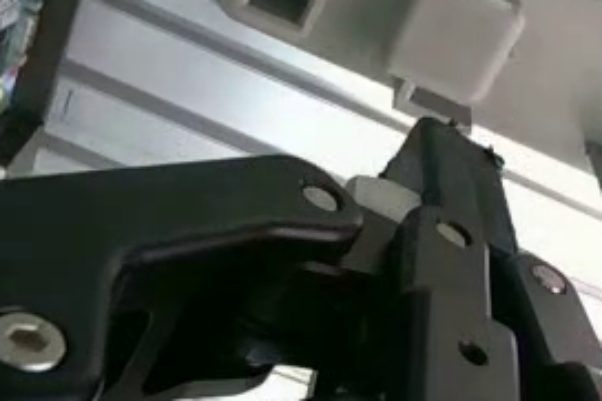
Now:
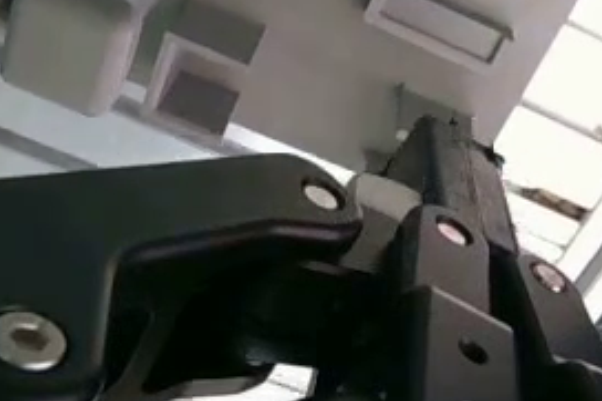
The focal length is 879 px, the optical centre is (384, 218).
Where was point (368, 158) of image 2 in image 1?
[591, 152]
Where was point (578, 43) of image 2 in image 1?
out of view
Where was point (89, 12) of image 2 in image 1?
out of view
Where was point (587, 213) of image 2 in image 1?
out of view
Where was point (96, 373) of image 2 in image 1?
on the gripper
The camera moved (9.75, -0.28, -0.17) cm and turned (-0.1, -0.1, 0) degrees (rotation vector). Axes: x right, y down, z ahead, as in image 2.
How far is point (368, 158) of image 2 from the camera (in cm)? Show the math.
Same point in image 1: (591, 152)
Lens distortion: small
With the camera's turn undone = (591, 152) rotated by (0.1, 0.1, 0) degrees = (593, 150)
Disparity in x = 593 − 368 = 225 px
Pixels from centre = 593 − 384 = 209 px
Depth = (focal length × move right − pixels from centre × move ahead) ÷ disparity = (879 × 9.75 − 209 × (-0.17)) ÷ 225 = (8570.25 − (-35.53)) ÷ 225 = 8605.78 ÷ 225 = 38.2 cm
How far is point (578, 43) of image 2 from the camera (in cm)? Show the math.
Same point in image 1: out of view, so can't triangulate
Depth by eye ≈ 36.0 cm
